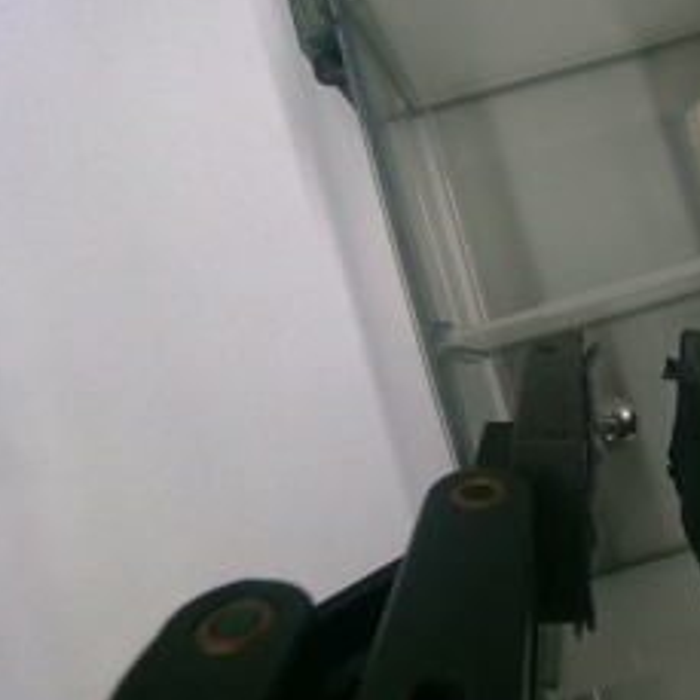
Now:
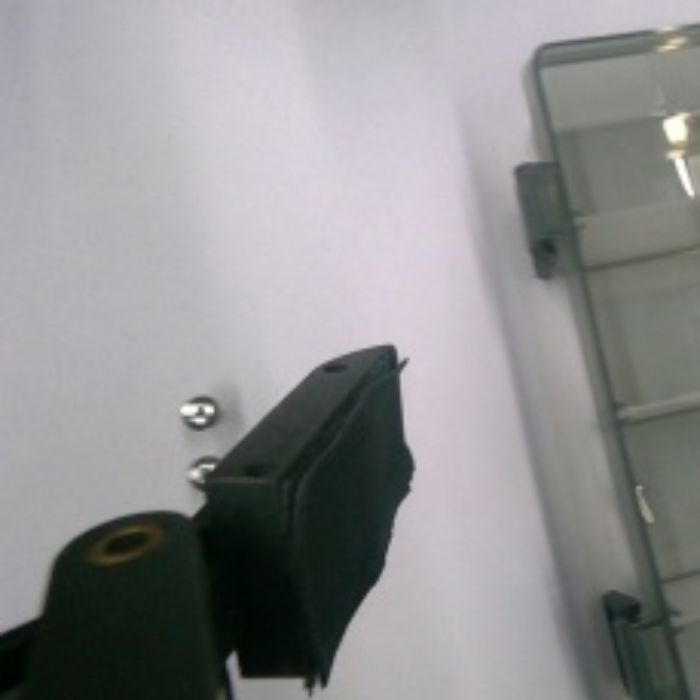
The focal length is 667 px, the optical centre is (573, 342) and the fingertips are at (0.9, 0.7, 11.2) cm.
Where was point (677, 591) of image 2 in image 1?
[606, 591]
